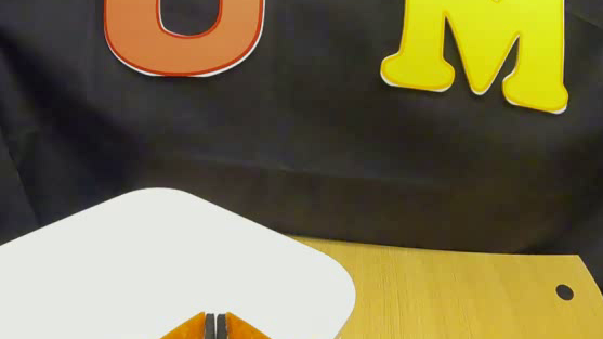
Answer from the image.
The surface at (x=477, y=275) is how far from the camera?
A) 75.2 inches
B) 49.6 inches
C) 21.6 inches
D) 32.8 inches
C
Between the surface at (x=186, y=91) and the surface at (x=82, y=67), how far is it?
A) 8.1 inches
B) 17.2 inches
A
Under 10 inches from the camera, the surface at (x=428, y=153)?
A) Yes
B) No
B
